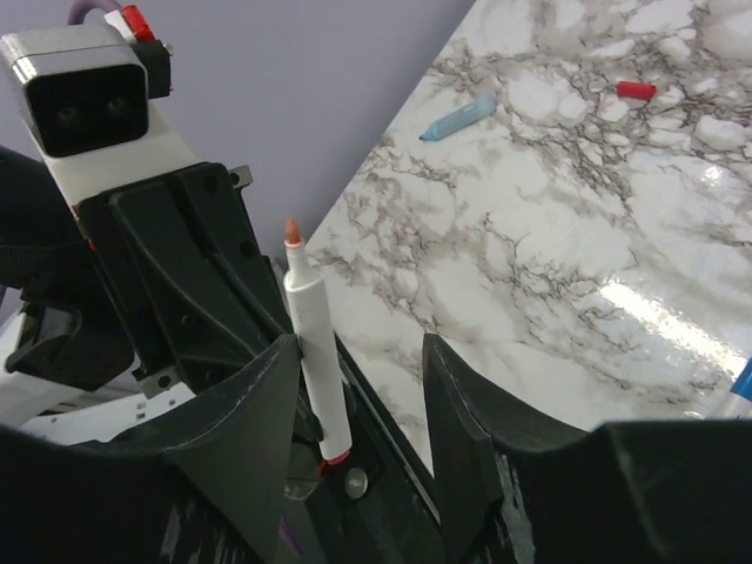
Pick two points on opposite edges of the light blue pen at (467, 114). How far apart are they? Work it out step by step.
Real size ≈ 10.2 cm
Endpoints: (419, 139), (496, 100)
Apparent size = √((496 - 419)² + (139 - 100)²) = 86 px
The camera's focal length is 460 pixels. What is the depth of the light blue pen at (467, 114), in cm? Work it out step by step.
Depth = focal length × real size / apparent size = 460 × 10.2 / 86 = 54.6 cm
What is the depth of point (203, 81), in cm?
54.2
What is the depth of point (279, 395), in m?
0.115
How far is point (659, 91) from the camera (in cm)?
39.3
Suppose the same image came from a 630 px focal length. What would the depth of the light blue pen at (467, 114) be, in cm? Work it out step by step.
Depth = focal length × real size / apparent size = 630 × 10.2 / 86 = 74.7 cm
